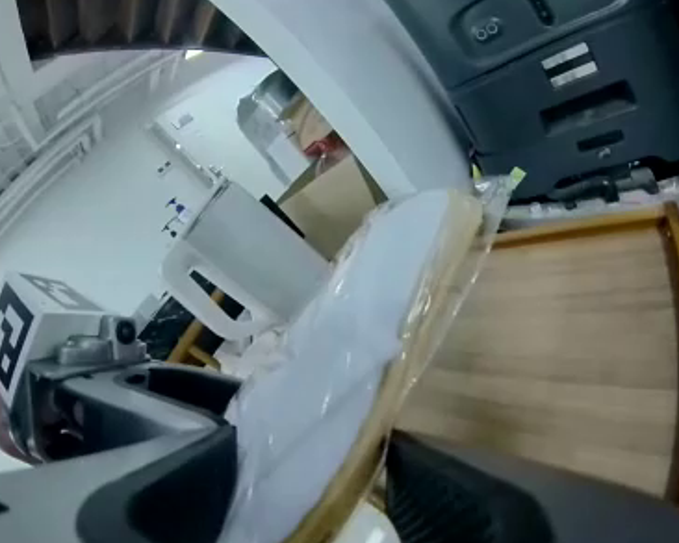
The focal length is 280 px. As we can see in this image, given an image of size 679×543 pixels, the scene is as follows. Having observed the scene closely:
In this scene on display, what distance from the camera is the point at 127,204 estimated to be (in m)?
2.50

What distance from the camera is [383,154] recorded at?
666 mm

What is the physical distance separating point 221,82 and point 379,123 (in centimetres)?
362.4

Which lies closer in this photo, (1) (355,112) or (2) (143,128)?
(1) (355,112)

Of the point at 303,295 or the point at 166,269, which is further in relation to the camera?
the point at 303,295

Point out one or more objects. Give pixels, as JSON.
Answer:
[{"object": "slippers", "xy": [333, 336]}]

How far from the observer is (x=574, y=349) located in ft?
0.56

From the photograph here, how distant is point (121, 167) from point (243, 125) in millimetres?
1777

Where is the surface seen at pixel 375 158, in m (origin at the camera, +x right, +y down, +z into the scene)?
(0.091, -0.282, 0.683)

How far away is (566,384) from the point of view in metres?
0.16

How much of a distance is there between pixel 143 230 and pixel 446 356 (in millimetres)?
3209

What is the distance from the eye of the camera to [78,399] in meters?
0.10

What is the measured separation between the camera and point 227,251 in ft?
1.15

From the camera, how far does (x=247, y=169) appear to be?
10.677 ft

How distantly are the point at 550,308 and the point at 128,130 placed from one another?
3781 millimetres

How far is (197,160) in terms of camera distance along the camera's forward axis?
9.683 ft

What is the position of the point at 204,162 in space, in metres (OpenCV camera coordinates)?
(-1.543, -1.306, 2.998)

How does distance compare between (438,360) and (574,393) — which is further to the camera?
(438,360)
